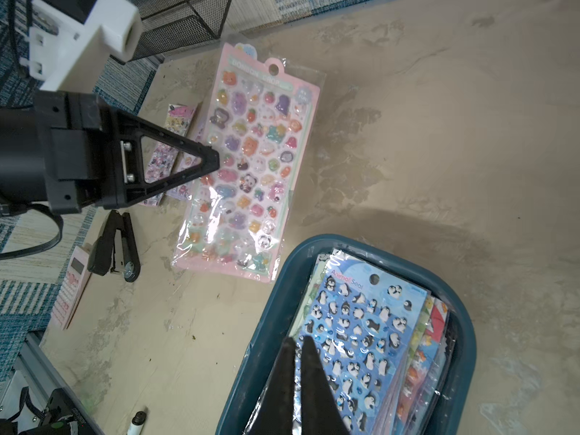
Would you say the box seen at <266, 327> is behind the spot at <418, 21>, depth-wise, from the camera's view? Nope
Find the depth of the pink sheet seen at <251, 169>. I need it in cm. Estimated at 22.1cm.
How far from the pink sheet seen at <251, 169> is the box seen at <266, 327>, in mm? Close to 148mm.
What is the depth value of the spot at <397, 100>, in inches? 12.4in.
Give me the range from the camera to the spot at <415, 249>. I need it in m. 0.257m or so.
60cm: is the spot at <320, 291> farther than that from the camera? Nope
